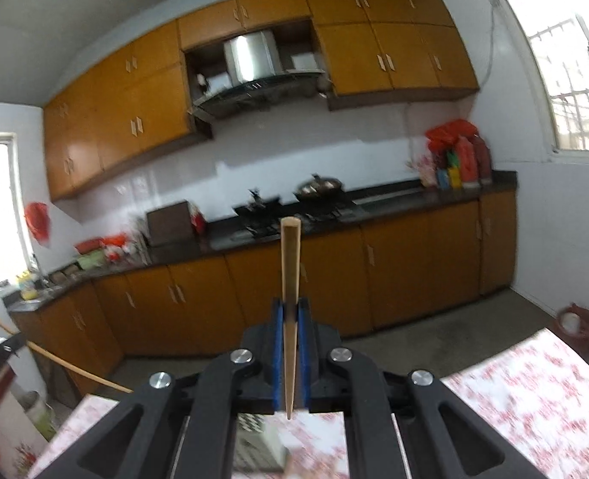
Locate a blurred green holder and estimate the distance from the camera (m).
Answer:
(255, 445), 0.268 m

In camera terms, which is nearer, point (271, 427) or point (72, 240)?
point (271, 427)

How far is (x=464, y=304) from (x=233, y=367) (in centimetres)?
192.8

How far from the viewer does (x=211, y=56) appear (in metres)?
1.505

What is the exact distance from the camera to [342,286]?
1435 mm

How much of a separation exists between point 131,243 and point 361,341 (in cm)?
193.3

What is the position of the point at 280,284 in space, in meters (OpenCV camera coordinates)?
(-0.076, 0.247, 1.439)

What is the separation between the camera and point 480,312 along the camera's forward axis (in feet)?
4.504

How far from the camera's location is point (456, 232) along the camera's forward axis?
133.7 centimetres

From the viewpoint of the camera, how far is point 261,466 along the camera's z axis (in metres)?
0.290

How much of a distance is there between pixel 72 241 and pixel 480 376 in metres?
2.890

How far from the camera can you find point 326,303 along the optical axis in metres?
1.461

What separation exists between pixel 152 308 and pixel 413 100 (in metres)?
2.372

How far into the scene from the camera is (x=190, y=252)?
1.499 metres

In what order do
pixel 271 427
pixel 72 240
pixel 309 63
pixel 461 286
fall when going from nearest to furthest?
pixel 271 427
pixel 461 286
pixel 309 63
pixel 72 240

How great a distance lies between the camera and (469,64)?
1.254 metres

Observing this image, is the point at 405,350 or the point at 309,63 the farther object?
the point at 309,63

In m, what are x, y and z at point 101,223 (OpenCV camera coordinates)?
(-1.818, -0.150, 1.990)
